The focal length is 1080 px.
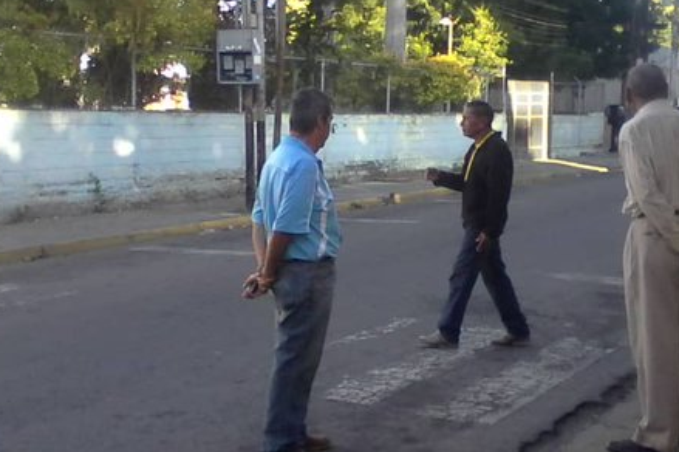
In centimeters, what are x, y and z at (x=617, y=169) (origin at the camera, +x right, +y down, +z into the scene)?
(870, -176, 3371)

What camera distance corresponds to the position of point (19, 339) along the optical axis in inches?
324

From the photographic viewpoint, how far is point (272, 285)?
4940mm

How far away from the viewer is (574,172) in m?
31.4

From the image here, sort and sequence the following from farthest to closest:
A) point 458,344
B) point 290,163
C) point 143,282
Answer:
1. point 143,282
2. point 458,344
3. point 290,163

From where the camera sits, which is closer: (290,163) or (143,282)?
(290,163)

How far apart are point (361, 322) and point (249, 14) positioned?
32.9 ft

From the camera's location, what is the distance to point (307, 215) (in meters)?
4.85

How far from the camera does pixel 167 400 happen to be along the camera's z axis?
6.45 m

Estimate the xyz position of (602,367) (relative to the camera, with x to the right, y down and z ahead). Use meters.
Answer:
(1.82, 0.98, 7.50)

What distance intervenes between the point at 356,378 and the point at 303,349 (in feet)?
6.83

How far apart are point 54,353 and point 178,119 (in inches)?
492

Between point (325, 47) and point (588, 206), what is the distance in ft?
25.8

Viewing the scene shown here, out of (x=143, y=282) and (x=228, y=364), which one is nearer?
(x=228, y=364)

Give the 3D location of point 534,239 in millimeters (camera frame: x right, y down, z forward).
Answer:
(2625, 177, 14573)

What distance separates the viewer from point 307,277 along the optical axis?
16.1ft

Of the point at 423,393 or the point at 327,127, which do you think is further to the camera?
the point at 423,393

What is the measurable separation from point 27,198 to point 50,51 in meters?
2.27

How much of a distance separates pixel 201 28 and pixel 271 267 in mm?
14975

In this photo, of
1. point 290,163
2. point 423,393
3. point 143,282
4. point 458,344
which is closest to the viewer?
point 290,163

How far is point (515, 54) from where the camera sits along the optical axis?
44.1 metres

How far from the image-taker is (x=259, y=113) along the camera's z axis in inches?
741

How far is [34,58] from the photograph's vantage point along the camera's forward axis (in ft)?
53.3
